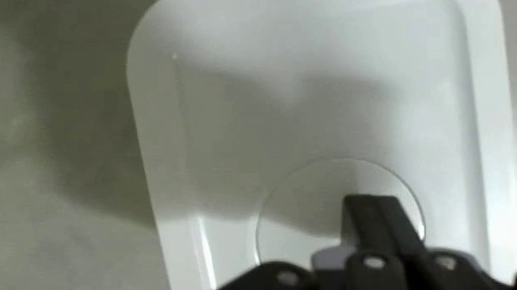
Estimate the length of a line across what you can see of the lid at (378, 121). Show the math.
Actual size: about 10.8 cm
Edges: (140, 145), (511, 108)
Size in the image = sqrt((511 - 140)^2 + (145 - 108)^2) = 373 px
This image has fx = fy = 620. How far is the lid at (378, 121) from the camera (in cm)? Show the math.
Distance from the camera = focal length * actual size / size in the image = 620 * 10.8 / 373 = 18.0 cm
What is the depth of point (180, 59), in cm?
17.3
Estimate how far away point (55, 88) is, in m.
0.334
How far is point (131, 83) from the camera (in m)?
0.173
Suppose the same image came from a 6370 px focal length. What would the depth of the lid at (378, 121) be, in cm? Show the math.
Distance from the camera = focal length * actual size / size in the image = 6370 * 10.8 / 373 = 184.4 cm
